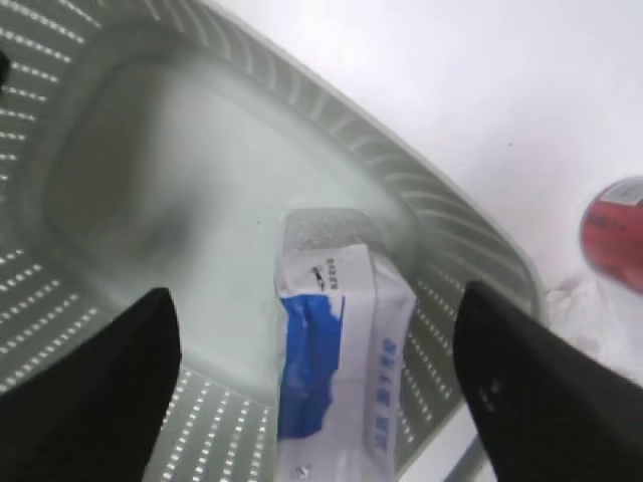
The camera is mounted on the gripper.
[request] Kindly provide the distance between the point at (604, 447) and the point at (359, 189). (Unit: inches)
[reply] 8.3 inches
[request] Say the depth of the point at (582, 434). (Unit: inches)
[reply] 2.8 inches
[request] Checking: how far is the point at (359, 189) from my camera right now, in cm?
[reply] 27.1 centimeters
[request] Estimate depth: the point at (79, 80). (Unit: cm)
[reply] 24.5 centimeters
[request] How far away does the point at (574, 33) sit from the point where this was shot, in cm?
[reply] 24.7 centimeters
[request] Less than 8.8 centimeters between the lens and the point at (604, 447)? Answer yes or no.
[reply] yes
